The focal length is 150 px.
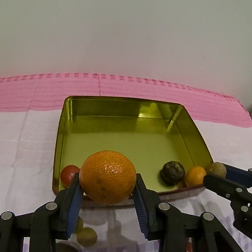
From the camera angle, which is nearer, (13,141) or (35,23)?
(13,141)

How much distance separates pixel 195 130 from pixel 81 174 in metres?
0.233

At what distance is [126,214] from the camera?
18.2 centimetres

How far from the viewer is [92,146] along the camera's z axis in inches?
9.79

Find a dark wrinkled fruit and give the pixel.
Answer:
[172, 172]

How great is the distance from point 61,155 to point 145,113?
18.3cm

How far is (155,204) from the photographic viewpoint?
0.265ft

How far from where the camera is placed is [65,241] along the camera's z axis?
137 mm

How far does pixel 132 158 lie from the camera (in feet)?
0.820

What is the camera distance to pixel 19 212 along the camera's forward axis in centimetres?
14.3

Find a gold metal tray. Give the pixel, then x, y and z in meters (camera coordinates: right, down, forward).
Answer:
(131, 140), at (0.010, 0.026, 0.276)

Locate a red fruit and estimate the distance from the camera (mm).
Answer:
(69, 172), 179 mm

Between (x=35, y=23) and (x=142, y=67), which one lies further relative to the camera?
(x=142, y=67)

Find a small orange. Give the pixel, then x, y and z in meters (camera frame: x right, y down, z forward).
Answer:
[195, 176], at (0.111, 0.075, 0.214)

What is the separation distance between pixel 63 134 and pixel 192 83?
445 mm

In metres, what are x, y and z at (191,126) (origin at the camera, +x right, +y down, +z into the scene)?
(0.127, -0.002, 0.277)

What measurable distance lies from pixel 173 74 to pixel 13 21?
489mm

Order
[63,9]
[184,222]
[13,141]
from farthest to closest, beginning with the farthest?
[63,9]
[13,141]
[184,222]

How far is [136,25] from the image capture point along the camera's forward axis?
33.6cm

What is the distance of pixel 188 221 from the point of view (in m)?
0.067

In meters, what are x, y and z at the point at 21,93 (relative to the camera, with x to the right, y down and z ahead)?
(-0.251, -0.085, 0.304)
